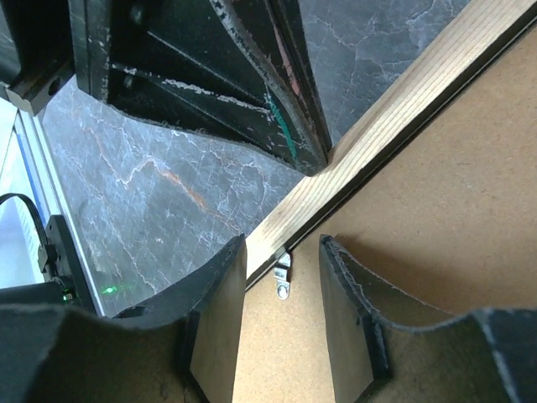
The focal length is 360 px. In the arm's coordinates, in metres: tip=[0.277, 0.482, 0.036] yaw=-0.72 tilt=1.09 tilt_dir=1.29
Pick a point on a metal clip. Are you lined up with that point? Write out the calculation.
Metal clip: pixel (281, 268)
Spot straight below the gripper: (293, 242)
Gap right in the image ≈ -0.011 m
Gap up in the image ≈ -0.013 m
Image right, in the arm's axes = (cos(yaw), sin(yaw)) = (cos(-0.72), sin(-0.72)) = (0.752, -0.659)
Image up, in the arm's axes = (-sin(yaw), cos(yaw)) = (0.659, 0.752)
Move = gap right × image right + gap up × image up = -0.011 × (0.752, -0.659) + (-0.013) × (0.659, 0.752) = (-0.017, -0.003) m
Goal = tip + move = (0.277, 0.482) + (-0.017, -0.003) = (0.260, 0.479) m
Distance to move = √((-0.017)² + (-0.003)²) = 0.017 m
Lined up (within 0.02 m)? 0.017 < 0.02, so yes
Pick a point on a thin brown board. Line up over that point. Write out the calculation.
Thin brown board: pixel (491, 23)
Spot straight below the gripper: (293, 242)
Gap right in the image ≈ 0.077 m
Gap up in the image ≈ 0.068 m
Image right, in the arm's axes = (cos(yaw), sin(yaw)) = (cos(-0.72), sin(-0.72)) = (0.752, -0.659)
Image up, in the arm's axes = (-sin(yaw), cos(yaw)) = (0.659, 0.752)
Move = gap right × image right + gap up × image up = 0.077 × (0.752, -0.659) + 0.068 × (0.659, 0.752) = (0.103, 0.000) m
Goal = tip + move = (0.277, 0.482) + (0.103, 0.000) = (0.380, 0.482) m
Distance to move = √(0.103² + 0.000²) = 0.103 m
Already lined up (within 0.02 m)? 0.103 ≥ 0.02, so no
